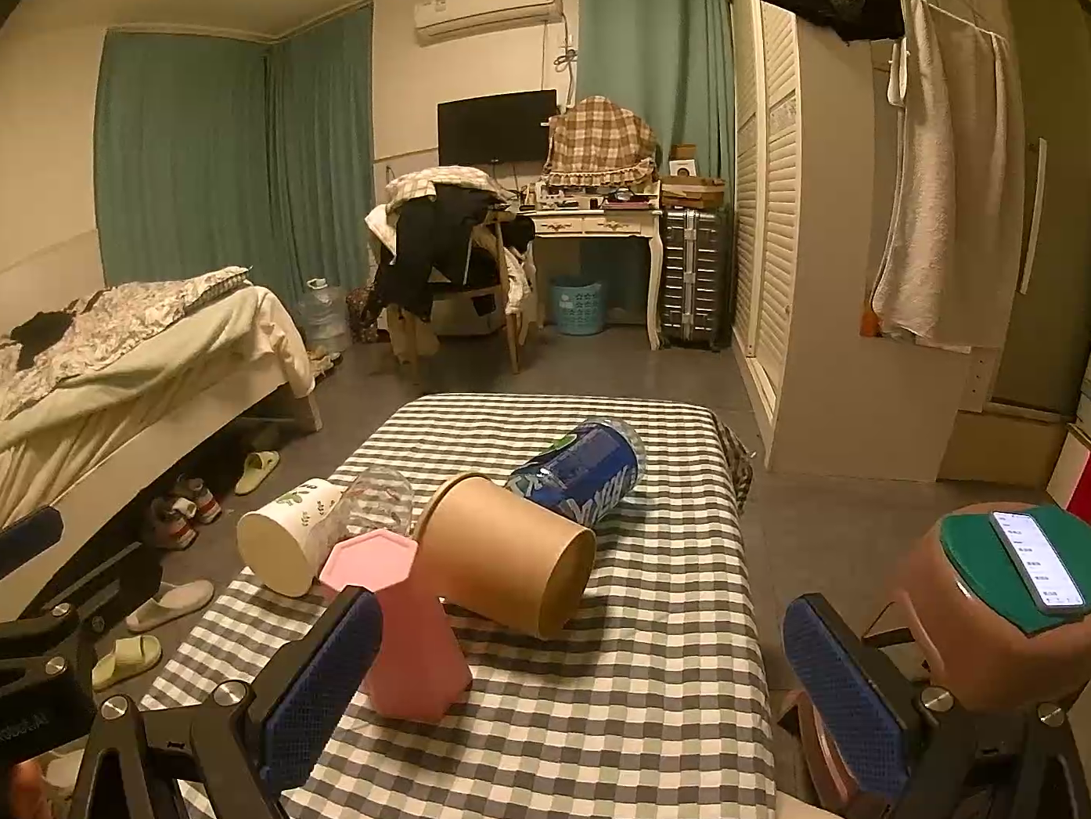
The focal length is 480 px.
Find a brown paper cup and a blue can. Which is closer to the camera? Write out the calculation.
Brown paper cup: pixel (496, 554), depth ≈ 25.4 cm
Blue can: pixel (592, 466), depth ≈ 34.9 cm
Depths: 25.4 < 34.9
Answer: brown paper cup
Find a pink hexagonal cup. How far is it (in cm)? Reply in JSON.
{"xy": [418, 674], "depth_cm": 21.3}
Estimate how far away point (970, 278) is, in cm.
91.5
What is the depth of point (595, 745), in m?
0.214
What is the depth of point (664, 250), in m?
2.137
